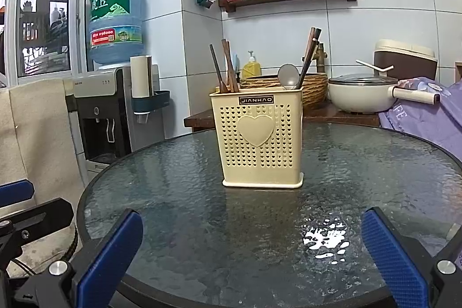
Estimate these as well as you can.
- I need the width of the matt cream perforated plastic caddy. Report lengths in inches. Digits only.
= 5.2
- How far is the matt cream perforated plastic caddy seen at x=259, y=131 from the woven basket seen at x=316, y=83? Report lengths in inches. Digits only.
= 28.0
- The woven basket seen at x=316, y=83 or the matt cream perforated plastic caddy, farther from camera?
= woven basket
